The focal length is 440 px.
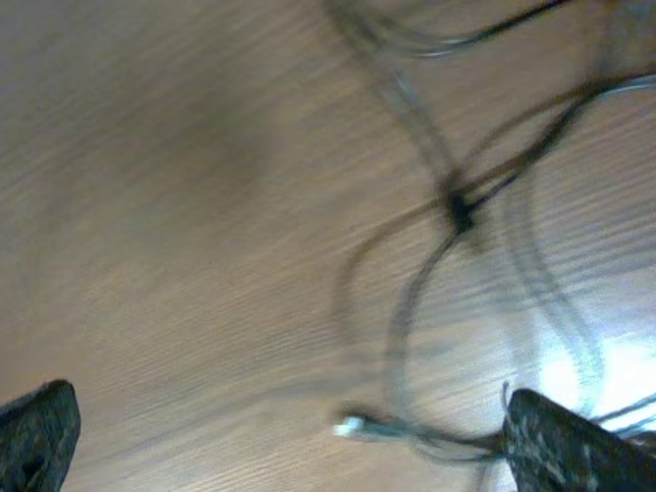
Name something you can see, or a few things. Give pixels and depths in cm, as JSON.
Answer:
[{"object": "knot", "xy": [459, 208], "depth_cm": 21.9}]

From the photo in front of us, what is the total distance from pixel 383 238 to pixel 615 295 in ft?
0.362

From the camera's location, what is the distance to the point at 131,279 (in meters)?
0.236

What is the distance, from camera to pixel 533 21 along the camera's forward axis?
211 millimetres

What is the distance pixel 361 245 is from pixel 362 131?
0.056 meters

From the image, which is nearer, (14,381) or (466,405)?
(466,405)

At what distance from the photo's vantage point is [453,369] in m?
0.224

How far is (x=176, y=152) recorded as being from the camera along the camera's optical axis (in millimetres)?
229

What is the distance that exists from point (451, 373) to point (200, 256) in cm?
14.1

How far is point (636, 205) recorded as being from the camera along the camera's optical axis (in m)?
0.212

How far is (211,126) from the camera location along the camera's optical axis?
227mm

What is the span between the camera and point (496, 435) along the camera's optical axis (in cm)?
22.5

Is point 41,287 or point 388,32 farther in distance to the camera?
point 41,287

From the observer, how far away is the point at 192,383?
0.776ft

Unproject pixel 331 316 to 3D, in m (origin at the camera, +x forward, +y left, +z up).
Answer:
(0.228, -0.001, -0.036)

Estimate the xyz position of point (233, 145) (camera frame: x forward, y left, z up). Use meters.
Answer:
(0.226, 0.049, 0.052)

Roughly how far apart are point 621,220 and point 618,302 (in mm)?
38
